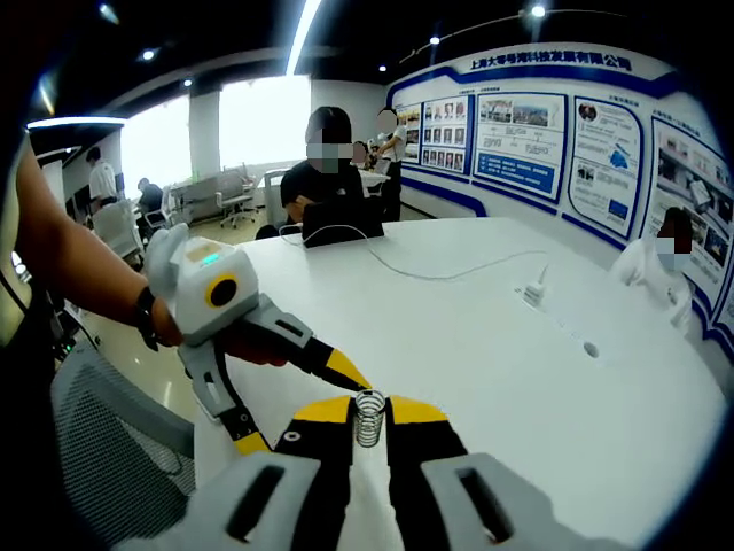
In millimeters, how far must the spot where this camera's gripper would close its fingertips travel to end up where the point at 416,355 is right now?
198

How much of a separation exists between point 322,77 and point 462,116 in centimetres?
288.6

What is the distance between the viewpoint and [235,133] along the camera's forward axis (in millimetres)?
3200

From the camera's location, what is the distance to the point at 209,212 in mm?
3488

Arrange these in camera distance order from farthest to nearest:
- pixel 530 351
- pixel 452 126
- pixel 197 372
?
pixel 452 126 > pixel 530 351 > pixel 197 372

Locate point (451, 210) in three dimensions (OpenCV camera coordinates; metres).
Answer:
(1.125, -1.019, 3.158)

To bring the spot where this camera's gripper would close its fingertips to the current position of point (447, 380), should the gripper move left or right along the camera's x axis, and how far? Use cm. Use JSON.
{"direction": "right", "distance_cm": 9.1}

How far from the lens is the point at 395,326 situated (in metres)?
0.362

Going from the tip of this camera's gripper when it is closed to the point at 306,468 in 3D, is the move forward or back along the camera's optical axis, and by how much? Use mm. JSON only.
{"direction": "back", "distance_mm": 78}

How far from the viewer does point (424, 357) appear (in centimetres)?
30.7

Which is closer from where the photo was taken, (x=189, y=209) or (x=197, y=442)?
(x=197, y=442)

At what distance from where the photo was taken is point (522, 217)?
2077 mm

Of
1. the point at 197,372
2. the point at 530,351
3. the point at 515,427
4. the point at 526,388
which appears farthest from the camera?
the point at 530,351

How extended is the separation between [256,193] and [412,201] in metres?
2.723

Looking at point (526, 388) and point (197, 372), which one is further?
point (526, 388)

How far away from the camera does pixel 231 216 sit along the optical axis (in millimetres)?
3372

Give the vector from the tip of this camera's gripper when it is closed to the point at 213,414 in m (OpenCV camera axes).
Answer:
(-0.118, 0.033, 0.002)

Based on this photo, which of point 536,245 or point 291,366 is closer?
point 291,366

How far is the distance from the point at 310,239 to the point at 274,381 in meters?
0.416

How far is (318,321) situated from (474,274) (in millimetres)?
352

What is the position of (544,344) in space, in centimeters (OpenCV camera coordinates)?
(28.5, 10.2, 31.4)

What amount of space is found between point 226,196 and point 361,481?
4.325m

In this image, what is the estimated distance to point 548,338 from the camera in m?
0.326

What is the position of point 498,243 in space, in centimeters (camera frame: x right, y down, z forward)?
(40.6, -12.5, 68.9)

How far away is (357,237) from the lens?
0.659 meters

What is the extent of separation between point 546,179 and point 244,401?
253.1 cm

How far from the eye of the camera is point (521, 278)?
1.649ft
